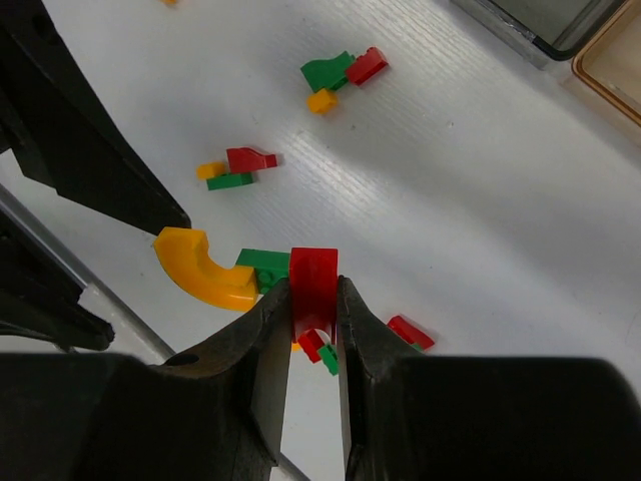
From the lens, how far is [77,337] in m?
0.116

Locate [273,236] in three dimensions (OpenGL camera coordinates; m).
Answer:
(-0.043, 0.001, -0.314)

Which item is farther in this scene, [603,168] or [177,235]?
[603,168]

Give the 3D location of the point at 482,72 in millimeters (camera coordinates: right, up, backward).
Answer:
(92, 99, -233)

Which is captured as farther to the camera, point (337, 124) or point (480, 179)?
point (337, 124)

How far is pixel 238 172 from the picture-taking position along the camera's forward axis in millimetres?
293

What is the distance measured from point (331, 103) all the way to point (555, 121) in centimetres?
13.6

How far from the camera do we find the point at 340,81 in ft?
0.826

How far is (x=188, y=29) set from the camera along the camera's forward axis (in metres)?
0.295

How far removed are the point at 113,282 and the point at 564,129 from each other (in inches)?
16.07

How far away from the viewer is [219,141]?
0.309 m

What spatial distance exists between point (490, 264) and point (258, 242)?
0.574 ft

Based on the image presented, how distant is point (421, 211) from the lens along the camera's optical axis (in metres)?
0.266

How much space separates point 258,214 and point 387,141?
0.117 metres

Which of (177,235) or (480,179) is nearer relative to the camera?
(177,235)

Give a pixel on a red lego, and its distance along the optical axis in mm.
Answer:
(313, 279), 131 mm

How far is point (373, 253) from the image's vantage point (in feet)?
0.940

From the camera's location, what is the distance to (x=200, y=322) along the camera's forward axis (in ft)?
1.201
